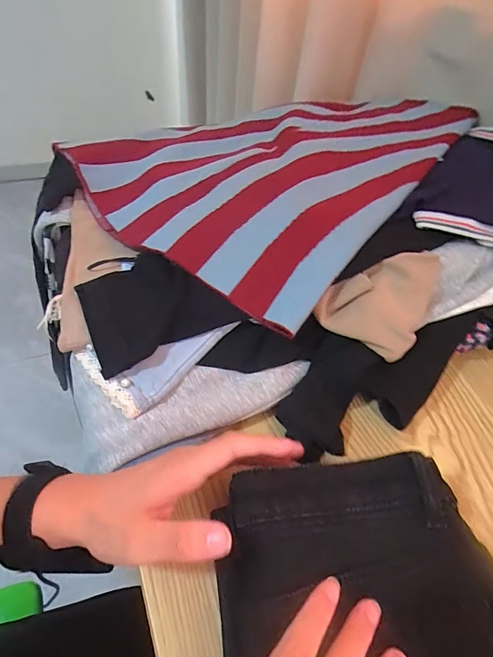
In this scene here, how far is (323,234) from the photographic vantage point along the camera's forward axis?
0.40 meters

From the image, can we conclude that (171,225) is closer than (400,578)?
No

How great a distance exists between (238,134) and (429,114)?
292mm

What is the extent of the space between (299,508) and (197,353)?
163 millimetres

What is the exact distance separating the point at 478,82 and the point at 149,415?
667 millimetres

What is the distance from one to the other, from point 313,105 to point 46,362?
1.10 metres

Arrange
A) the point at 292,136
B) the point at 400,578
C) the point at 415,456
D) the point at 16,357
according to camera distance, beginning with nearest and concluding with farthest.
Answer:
the point at 400,578 → the point at 415,456 → the point at 292,136 → the point at 16,357

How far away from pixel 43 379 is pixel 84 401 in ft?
3.27

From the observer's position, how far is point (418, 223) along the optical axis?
43.9 cm

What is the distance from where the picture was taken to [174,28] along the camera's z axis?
5.775 feet

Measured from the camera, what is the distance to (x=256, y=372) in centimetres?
36.8

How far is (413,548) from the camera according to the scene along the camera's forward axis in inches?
9.85

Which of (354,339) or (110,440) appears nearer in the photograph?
(110,440)

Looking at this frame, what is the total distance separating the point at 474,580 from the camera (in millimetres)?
240

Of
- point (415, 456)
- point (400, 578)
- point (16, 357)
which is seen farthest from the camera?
point (16, 357)

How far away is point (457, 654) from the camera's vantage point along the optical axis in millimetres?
223

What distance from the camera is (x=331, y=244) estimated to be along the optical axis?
0.40 meters

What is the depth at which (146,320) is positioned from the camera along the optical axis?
354mm

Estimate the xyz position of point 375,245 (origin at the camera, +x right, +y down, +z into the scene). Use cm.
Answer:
(13.6, -8.8, 40.4)

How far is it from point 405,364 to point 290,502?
19.0cm

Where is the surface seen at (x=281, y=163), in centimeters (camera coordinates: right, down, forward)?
(4.6, -21.6, 49.8)

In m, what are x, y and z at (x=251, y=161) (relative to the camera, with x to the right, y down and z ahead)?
(0.007, -0.223, 0.508)

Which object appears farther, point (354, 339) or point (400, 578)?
point (354, 339)
